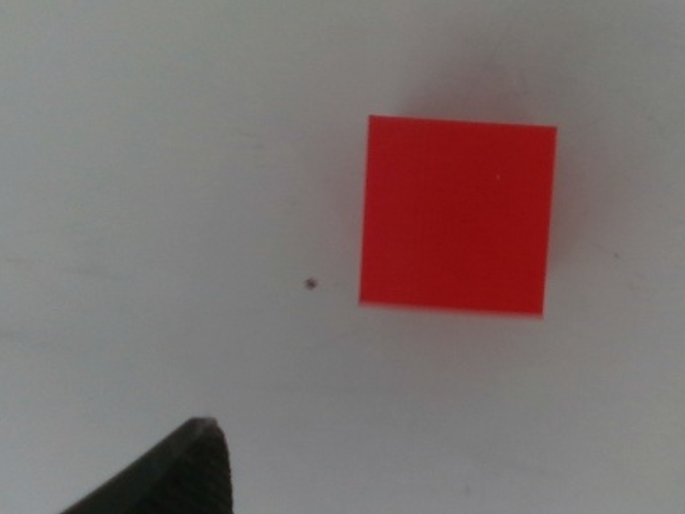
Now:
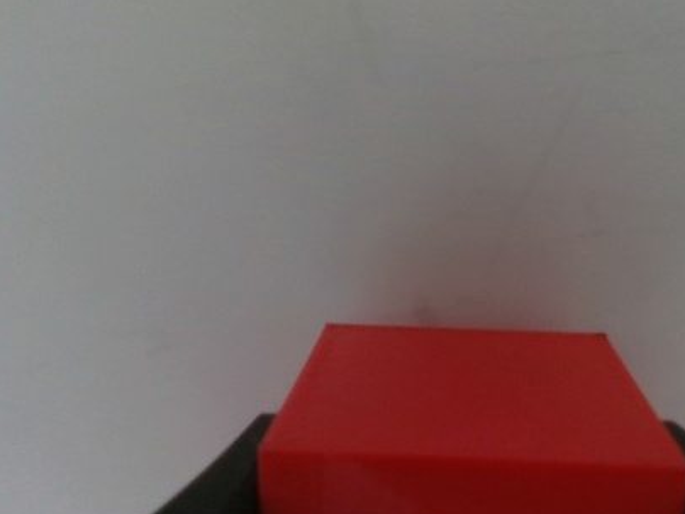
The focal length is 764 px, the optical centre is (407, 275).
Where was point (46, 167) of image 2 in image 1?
[201, 50]
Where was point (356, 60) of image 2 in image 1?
[390, 3]
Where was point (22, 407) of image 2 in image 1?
[163, 198]
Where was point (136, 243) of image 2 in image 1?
[248, 101]
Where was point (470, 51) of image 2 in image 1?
[456, 4]
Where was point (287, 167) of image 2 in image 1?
[343, 63]
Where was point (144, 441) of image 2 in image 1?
[236, 227]
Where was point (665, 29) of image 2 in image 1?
[568, 2]
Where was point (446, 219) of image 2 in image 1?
[434, 103]
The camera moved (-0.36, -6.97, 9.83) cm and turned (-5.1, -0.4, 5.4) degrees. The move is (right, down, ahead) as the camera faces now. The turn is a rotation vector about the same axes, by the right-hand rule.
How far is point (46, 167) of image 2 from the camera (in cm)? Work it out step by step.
Match in image 1: (201, 50)
Lens distortion: small
Without the rotation = (201, 50) rotated by (5.1, 0.4, -5.4) degrees = (177, -4)
Shift in y = -4 - 167 = -171 px
Pixels from centre = -4 - 275 = -279 px
Depth = (focal length × move down - pixels from centre × move ahead) / shift = (764 × (-6.97) - (-279) × 9.83) / (-171) = (-5325.08 - (-2742.57)) / (-171) = -2582.51 / (-171) = 15.1 cm
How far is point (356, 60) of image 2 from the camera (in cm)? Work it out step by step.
Match in image 1: (390, 3)
Lens distortion: small
Without the rotation = (390, 3) rotated by (5.1, 0.4, -5.4) degrees = (365, -73)
Shift in y = -73 - 60 = -133 px
Pixels from centre = -73 - 275 = -348 px
Depth = (focal length × move down - pixels from centre × move ahead) / shift = (764 × (-6.97) - (-348) × 9.83) / (-133) = (-5325.08 - (-3420.84)) / (-133) = -1904.24 / (-133) = 14.3 cm
